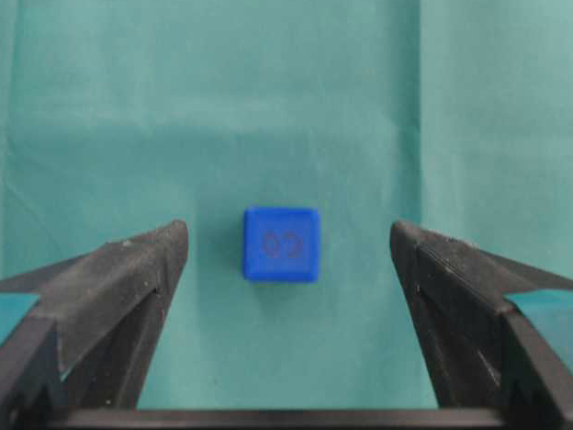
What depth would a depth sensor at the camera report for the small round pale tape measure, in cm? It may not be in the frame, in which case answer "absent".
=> absent
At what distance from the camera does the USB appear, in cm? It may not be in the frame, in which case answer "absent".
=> absent
